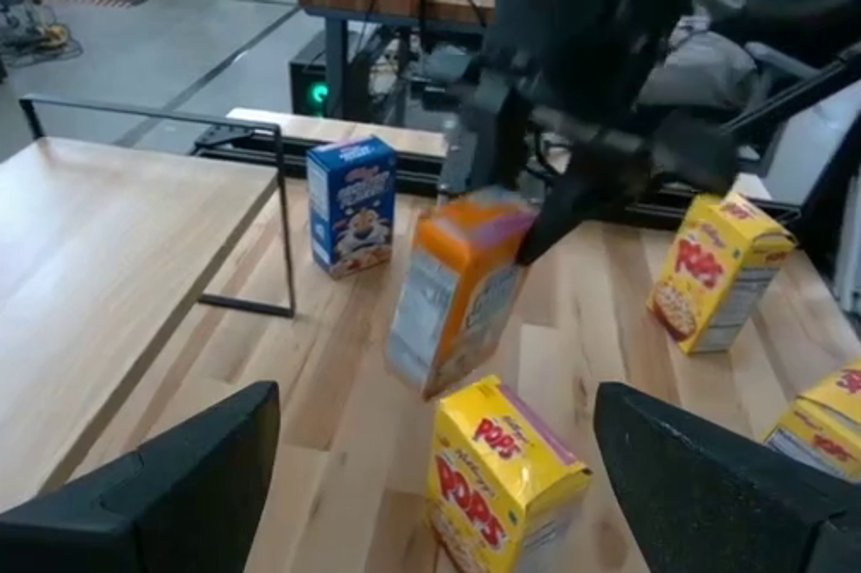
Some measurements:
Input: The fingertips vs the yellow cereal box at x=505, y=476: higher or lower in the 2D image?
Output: Higher.
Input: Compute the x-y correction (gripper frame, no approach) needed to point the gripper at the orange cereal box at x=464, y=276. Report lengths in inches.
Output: Right: 1.0 inches / down: 1.0 inches.
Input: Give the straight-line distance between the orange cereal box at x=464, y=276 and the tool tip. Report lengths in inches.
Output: About 7.1 inches.
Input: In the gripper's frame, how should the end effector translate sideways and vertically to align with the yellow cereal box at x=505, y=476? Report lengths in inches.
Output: Right: 1.6 inches / down: 4.0 inches.
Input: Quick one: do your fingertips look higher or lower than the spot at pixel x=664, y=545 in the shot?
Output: Higher.
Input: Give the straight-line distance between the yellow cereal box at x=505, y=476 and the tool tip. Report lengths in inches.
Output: About 6.3 inches.
